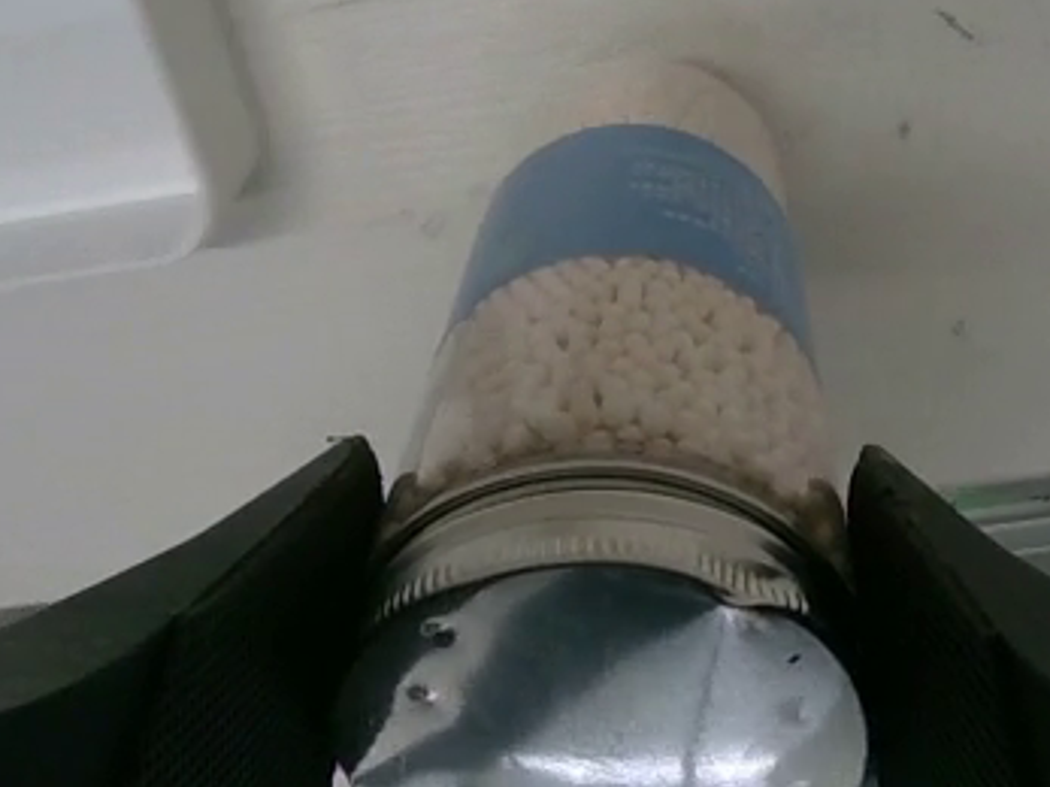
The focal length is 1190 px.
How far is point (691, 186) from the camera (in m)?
0.17
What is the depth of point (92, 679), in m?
0.08
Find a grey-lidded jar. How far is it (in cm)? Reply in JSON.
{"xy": [600, 712], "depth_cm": 11.1}
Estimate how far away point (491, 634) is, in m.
0.11
